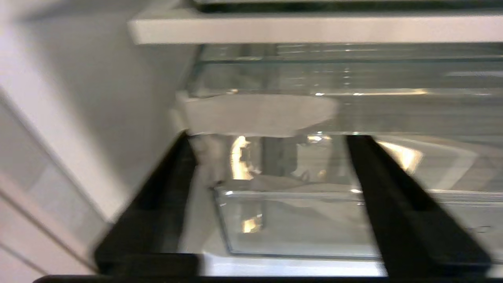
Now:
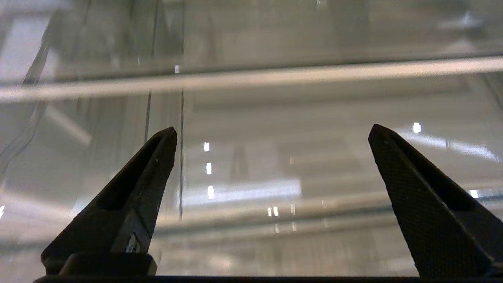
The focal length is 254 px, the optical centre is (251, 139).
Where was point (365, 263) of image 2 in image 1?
out of view
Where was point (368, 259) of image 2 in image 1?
out of view
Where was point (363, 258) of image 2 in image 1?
out of view
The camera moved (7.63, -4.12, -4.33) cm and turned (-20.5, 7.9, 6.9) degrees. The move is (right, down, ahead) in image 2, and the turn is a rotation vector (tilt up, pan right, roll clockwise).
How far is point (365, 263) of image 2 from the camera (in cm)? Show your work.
Same point in image 1: out of view, so can't triangulate
Depth by eye: about 25.9 cm
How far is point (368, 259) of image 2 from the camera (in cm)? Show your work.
Same point in image 1: out of view, so can't triangulate
Depth by eye: about 26.1 cm
